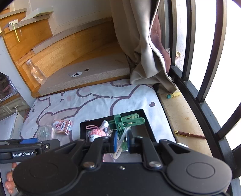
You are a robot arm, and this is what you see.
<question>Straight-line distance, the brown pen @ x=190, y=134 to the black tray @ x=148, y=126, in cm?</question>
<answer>~19.8 cm</answer>
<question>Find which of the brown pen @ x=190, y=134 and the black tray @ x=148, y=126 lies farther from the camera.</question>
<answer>The brown pen</answer>
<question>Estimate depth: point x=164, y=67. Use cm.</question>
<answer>~40.9 cm</answer>
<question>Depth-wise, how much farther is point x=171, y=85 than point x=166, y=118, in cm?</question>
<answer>~7.5 cm</answer>
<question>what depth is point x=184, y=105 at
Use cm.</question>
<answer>~46.0 cm</answer>
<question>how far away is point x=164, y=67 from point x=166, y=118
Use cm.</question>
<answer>~19.9 cm</answer>
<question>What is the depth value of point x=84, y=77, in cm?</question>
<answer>~51.3 cm</answer>
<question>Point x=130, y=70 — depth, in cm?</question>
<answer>~52.8 cm</answer>
